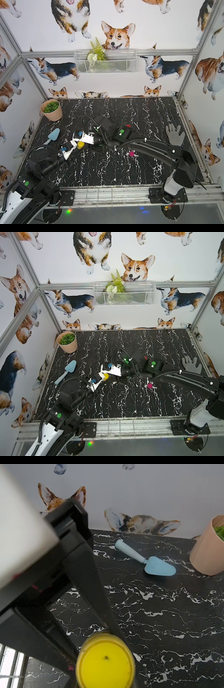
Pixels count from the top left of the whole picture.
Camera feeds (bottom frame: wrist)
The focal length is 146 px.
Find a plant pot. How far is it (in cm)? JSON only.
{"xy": [223, 553], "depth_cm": 37.8}
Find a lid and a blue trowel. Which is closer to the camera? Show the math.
Lid: at (106, 666), depth ≈ 8.0 cm
Blue trowel: at (151, 562), depth ≈ 44.8 cm
Comparison: 8.0 < 44.8
Closer: lid
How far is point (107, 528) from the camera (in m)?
0.558
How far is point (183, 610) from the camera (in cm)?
40.4
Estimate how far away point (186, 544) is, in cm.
52.0
